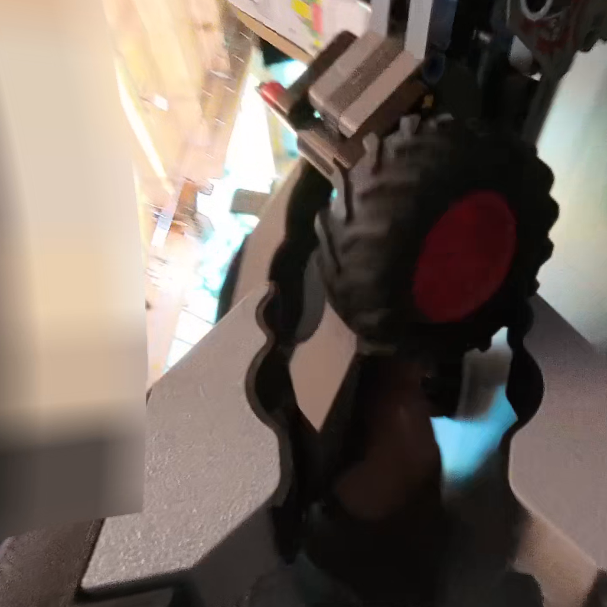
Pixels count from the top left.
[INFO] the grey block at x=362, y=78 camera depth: 12.4 cm.
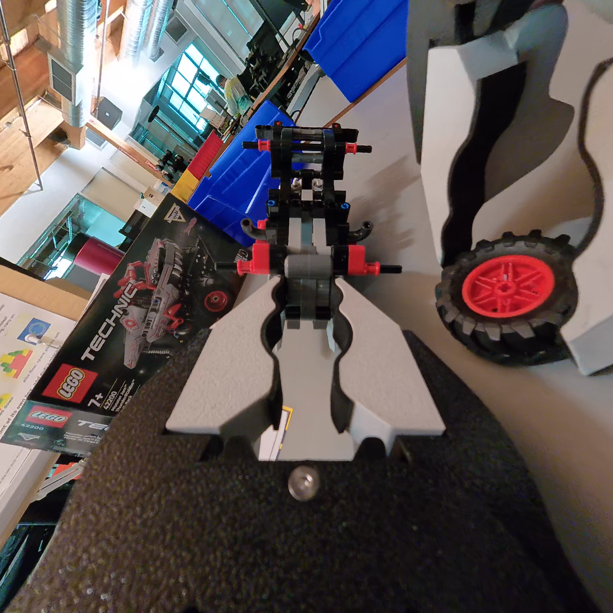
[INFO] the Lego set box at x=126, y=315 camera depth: 28.1 cm.
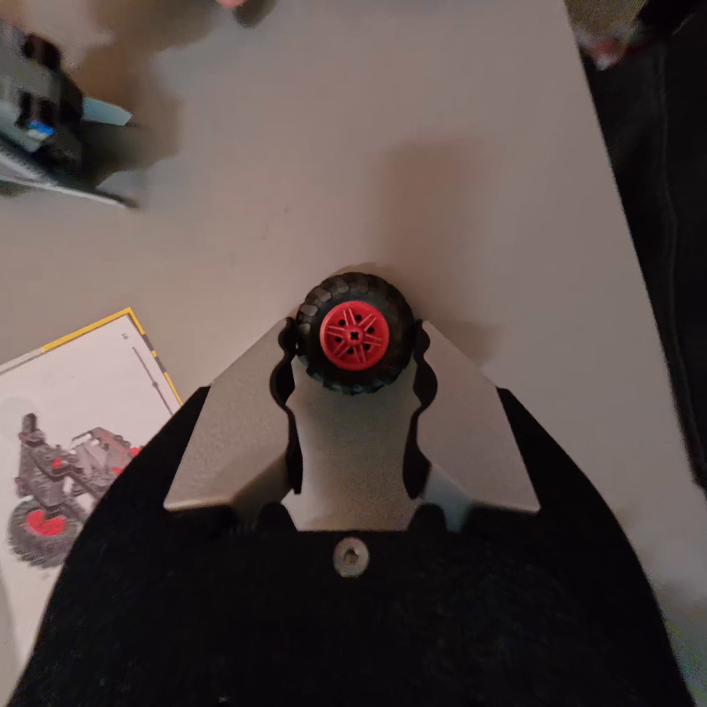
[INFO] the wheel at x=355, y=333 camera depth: 13.4 cm.
